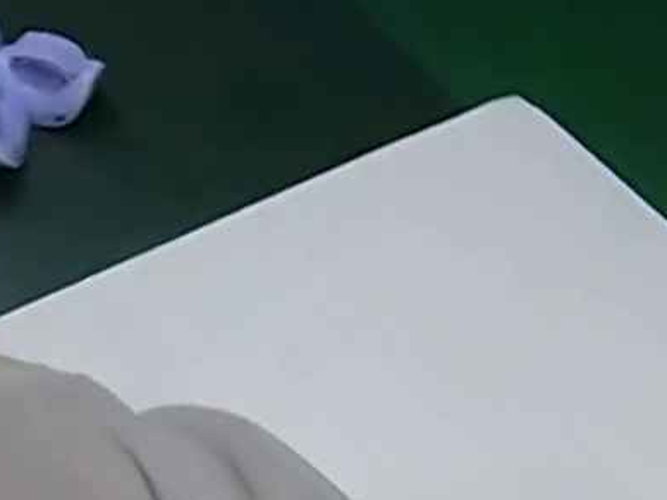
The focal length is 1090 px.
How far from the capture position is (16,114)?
407 millimetres

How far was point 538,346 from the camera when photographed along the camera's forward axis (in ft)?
2.058

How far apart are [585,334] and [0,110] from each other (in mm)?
362

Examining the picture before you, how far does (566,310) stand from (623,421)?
0.073 meters

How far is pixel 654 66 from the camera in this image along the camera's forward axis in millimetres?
1515

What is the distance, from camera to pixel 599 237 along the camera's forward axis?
603mm

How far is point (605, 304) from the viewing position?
61.7cm

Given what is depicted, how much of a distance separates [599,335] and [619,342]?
0.012m

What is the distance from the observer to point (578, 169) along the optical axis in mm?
589

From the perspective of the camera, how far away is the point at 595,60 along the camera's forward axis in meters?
1.526

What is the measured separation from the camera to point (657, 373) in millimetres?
619

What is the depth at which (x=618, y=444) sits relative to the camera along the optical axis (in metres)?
0.629

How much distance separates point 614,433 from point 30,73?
1.277ft

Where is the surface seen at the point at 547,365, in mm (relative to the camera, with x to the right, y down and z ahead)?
(122, 66, 628)

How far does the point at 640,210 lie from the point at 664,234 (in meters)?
0.019

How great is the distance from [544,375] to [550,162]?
0.126 meters

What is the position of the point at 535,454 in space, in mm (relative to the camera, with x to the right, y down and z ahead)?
(118, 120, 636)

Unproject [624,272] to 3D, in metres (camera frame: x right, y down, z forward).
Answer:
(0.160, 0.013, 0.610)
